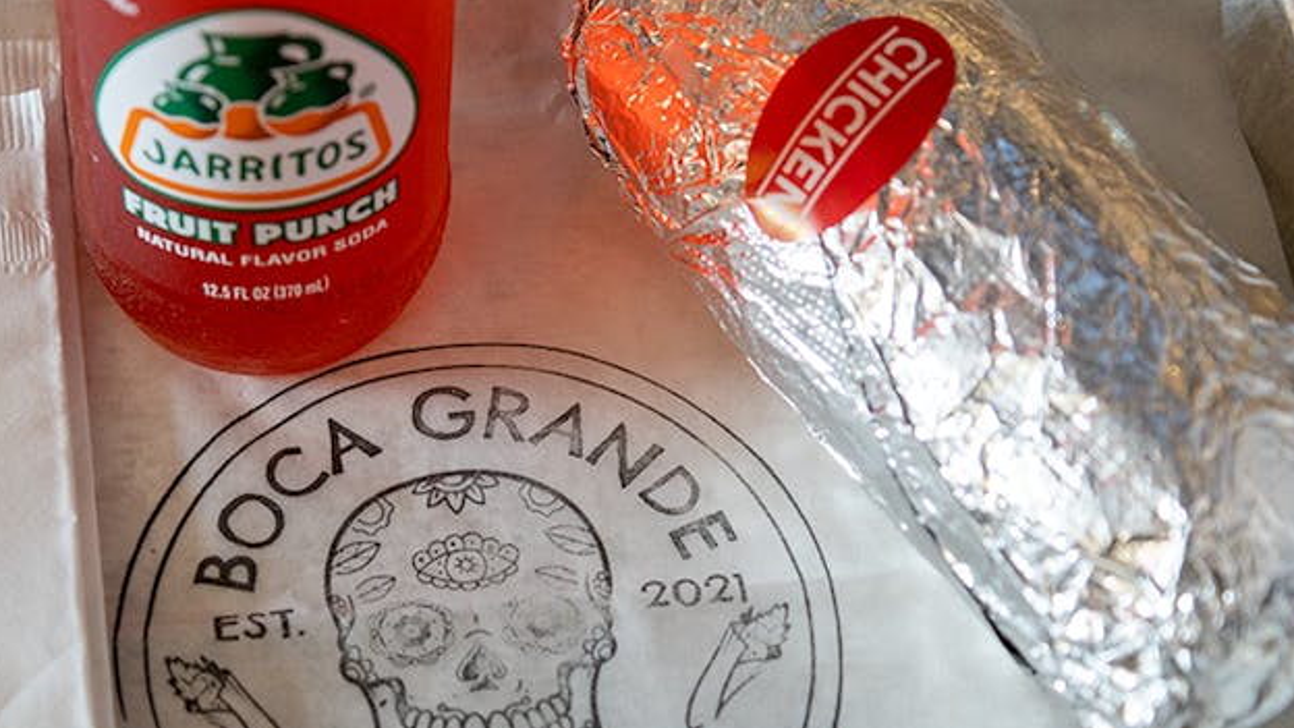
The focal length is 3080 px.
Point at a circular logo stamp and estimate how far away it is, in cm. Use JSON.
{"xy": [482, 658], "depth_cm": 49.3}
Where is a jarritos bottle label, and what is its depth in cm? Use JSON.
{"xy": [254, 125], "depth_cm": 46.9}
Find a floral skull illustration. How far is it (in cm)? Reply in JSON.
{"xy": [473, 637], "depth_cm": 49.4}
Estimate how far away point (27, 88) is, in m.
0.54
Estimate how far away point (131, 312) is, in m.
0.52
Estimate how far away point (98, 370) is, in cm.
51.9
